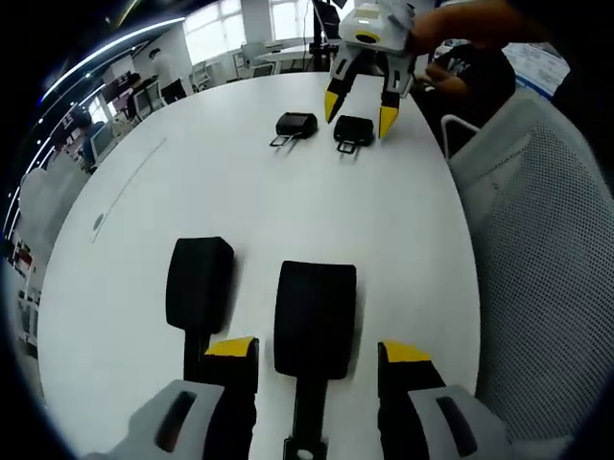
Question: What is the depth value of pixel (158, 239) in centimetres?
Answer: ~18.1 centimeters.

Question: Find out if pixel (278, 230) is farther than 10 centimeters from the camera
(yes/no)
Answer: Yes.

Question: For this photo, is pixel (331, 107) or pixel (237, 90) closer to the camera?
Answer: Pixel (331, 107).

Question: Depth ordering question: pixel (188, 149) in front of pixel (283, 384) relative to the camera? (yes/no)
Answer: No.

